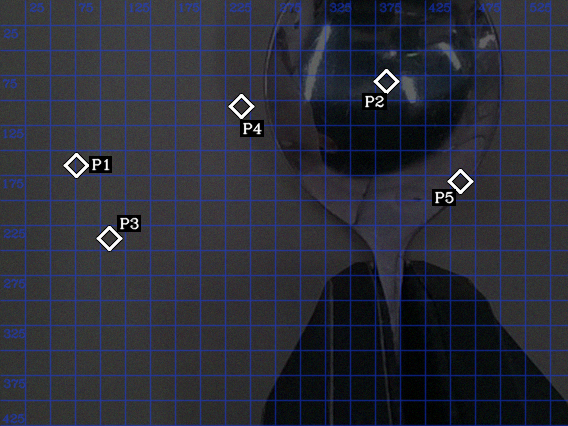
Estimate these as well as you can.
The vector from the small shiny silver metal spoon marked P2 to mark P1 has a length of 2.5 in.
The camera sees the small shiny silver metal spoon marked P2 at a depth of 4.0 in.
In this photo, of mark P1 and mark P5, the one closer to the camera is mark P5.
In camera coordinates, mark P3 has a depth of 4.4 in.
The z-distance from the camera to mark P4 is 4.7 in.
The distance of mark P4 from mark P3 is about 1.5 in.
